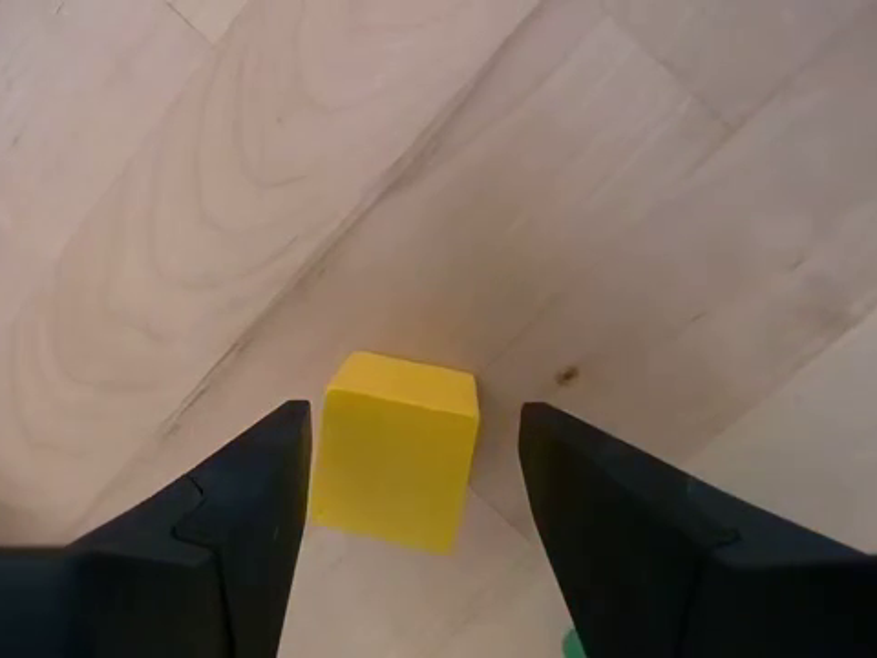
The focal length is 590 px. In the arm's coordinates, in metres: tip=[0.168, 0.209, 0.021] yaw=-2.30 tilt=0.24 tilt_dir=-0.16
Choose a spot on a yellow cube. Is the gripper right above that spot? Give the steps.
Yellow cube: pixel (399, 448)
Spot straight below the gripper: (415, 438)
Gap right in the image ≈ -0.002 m
Gap up in the image ≈ -0.001 m
Image right, in the arm's axes = (cos(yaw), sin(yaw)) = (cos(-2.30), sin(-2.30)) = (-0.666, -0.746)
Image up, in the arm's axes = (-sin(yaw), cos(yaw)) = (0.746, -0.666)
Move = gap right × image right + gap up × image up = -0.002 × (-0.666, -0.746) + (-0.001) × (0.746, -0.666) = (0.001, 0.002) m
New position = tip + move = (0.168, 0.209) + (0.001, 0.002) = (0.169, 0.211) m
Length of the move = √(0.001² + 0.002²) = 0.002 m
Lined up (within 0.02 m)? 0.002 < 0.02, so yes
